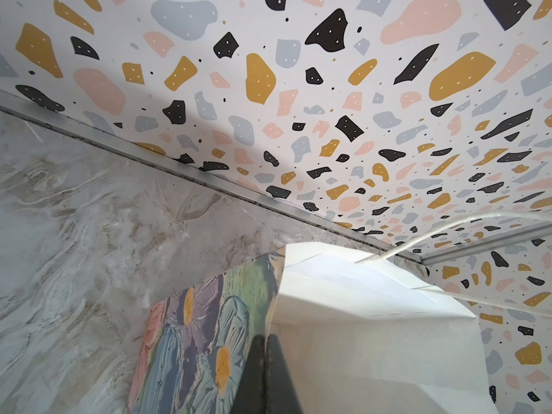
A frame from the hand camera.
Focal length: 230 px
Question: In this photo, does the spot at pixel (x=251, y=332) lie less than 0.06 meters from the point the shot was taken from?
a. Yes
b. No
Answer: b.

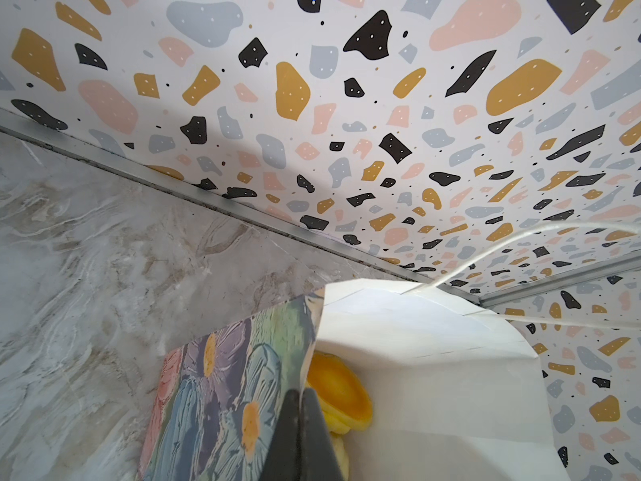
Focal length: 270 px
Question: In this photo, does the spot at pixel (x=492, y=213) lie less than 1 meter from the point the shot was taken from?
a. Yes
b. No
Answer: a.

